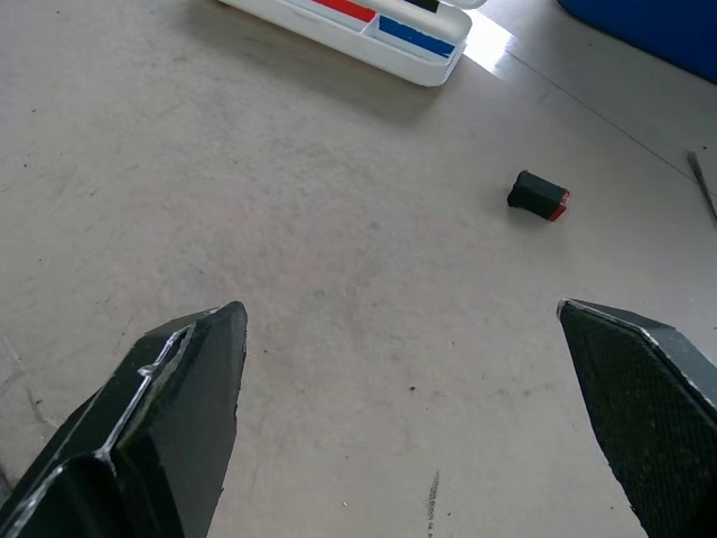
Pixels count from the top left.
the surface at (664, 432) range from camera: 66 millimetres.
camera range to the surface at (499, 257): 229 millimetres.
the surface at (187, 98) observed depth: 257 millimetres.
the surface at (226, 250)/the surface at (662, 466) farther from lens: The surface at (226, 250).
